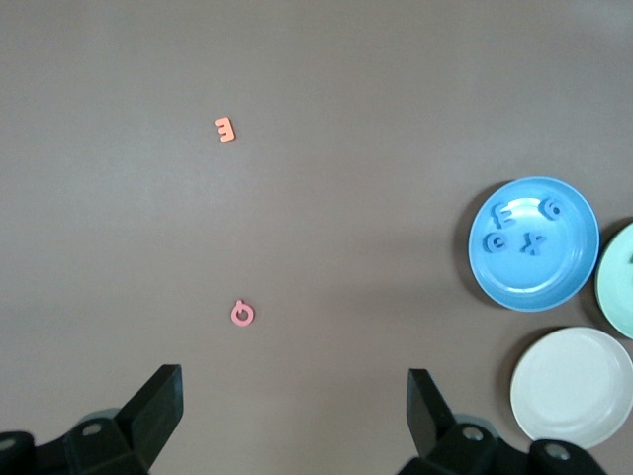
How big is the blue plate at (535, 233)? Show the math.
Actual span ≈ 19.9 cm
Opposite edges: (534, 177), (534, 311)
Apparent span = 311 - 177 = 134 px
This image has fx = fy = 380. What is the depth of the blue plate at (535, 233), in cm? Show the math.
Distance from the camera = focal length · actual span / apparent span = 380 · 19.9 / 134 = 56.4 cm
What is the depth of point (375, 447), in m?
0.60
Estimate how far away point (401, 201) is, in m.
0.57
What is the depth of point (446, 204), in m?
0.57
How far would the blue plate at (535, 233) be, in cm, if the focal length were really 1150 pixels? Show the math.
Distance from the camera = focal length · actual span / apparent span = 1150 · 19.9 / 134 = 170.8 cm
